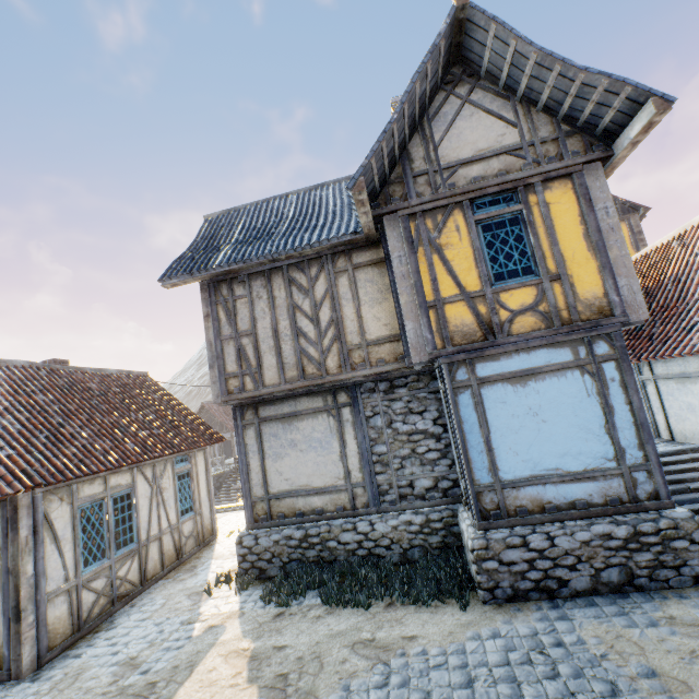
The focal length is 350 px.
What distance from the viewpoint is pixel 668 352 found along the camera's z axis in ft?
22.2

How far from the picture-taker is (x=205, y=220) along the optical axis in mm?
10914

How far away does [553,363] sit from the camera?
6043 millimetres

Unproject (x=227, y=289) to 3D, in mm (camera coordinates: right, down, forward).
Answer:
(-2918, -1426, 8375)

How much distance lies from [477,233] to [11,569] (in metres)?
10.2

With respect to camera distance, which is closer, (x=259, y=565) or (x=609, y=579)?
(x=609, y=579)

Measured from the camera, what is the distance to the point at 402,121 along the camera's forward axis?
6293 mm

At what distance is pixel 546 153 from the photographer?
6.55m

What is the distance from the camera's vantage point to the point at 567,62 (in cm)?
568

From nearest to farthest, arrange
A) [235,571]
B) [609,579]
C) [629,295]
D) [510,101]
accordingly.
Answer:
[609,579] < [629,295] < [510,101] < [235,571]

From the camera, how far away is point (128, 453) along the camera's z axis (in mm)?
8641

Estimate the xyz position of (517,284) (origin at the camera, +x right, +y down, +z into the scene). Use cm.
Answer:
(305, -118, 636)

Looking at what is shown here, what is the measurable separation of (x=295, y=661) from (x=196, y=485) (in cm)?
702

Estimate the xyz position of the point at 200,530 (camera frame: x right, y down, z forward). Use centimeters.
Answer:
(-452, 547, 1059)

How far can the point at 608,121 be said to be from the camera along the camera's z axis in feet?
20.0

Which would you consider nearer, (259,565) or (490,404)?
(490,404)

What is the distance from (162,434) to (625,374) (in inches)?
446

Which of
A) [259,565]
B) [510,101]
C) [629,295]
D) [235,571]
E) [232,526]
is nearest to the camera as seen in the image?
[629,295]

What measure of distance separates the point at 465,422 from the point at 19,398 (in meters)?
9.86

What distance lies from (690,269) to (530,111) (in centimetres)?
505

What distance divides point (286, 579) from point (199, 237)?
8.95 metres

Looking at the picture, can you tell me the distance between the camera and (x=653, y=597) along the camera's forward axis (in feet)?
16.4
